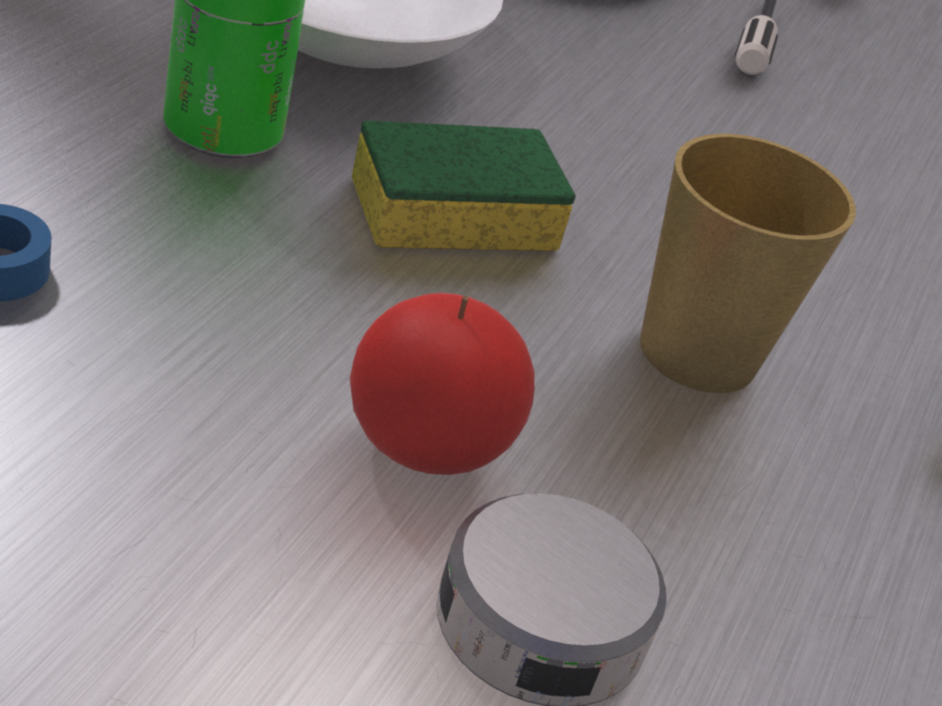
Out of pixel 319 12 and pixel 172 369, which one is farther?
pixel 319 12

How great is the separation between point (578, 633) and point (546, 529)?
0.052m

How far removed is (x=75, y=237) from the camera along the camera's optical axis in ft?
2.360

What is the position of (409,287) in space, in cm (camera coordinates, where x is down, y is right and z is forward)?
(-3.3, -3.1, 74.6)

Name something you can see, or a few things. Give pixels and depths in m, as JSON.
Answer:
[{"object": "can", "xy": [549, 599], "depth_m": 0.554}, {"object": "sponge", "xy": [461, 187], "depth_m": 0.760}]

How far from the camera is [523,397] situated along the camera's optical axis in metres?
0.617

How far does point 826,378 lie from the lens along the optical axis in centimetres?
76.3

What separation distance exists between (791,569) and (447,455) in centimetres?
16.2

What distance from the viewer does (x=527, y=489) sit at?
0.650 metres

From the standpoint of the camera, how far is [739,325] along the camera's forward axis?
2.292 feet

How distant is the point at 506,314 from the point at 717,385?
0.359ft

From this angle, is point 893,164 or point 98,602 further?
point 893,164

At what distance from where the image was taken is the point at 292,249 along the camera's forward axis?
2.461 feet

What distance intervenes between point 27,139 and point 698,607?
16.53 inches

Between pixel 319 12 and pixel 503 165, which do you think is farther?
pixel 319 12

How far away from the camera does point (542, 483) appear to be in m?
0.655

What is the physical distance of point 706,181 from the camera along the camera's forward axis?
2.399 feet

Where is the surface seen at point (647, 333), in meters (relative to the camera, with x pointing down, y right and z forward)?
(-0.009, 0.087, 0.738)
